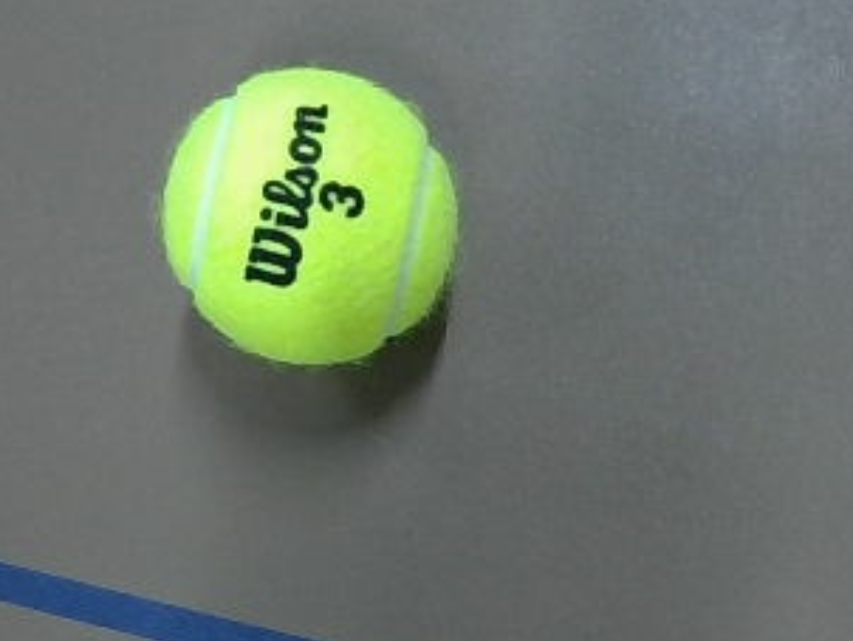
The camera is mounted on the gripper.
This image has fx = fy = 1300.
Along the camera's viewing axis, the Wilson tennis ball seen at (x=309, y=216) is 28.1 centimetres out.
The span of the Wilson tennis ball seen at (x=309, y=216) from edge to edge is 6.5 centimetres.
